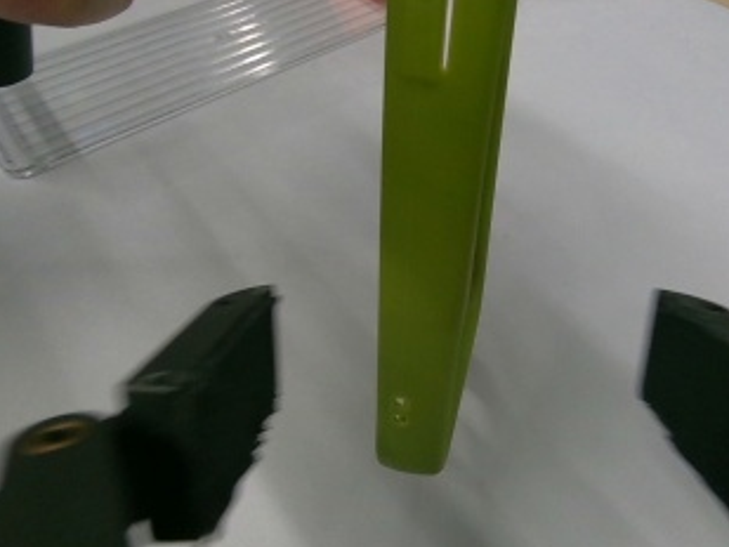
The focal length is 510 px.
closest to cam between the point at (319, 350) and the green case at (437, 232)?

The green case at (437, 232) is closer to the camera.

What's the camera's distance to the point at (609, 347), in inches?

I'd say 6.6 in.

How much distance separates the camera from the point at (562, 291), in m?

Somewhere near 0.184 m.

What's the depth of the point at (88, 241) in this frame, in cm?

About 21.9 cm from the camera.

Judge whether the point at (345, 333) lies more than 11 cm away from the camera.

yes

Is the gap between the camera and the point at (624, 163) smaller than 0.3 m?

yes

